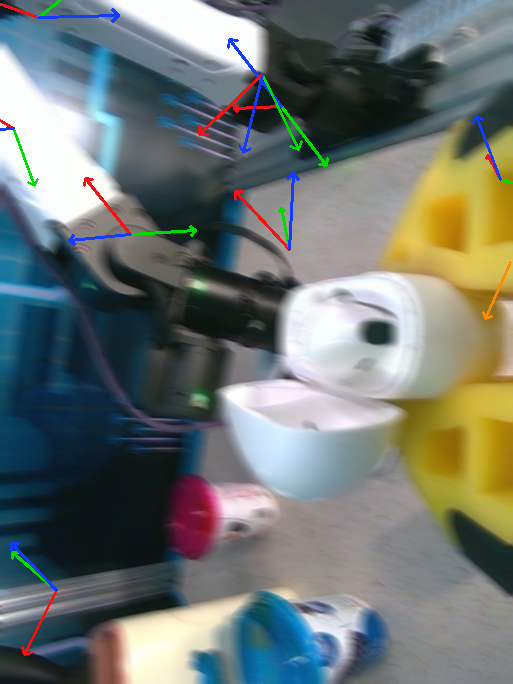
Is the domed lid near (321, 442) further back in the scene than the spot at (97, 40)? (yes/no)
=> No.
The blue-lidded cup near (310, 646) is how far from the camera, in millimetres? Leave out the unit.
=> 313
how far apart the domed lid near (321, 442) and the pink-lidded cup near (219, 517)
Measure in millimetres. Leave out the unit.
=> 447
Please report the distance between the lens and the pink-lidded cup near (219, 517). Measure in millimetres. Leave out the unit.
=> 467
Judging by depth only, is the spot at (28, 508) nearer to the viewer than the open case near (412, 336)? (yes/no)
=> No.
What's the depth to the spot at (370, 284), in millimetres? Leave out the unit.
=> 66
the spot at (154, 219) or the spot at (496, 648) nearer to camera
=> spot at (496, 648)
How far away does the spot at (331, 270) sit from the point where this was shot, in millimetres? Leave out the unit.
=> 482
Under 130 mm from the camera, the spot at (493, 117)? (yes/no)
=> Yes.
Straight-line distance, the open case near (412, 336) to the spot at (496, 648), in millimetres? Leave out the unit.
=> 351
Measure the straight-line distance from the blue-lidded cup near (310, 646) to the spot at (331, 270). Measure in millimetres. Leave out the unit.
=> 359
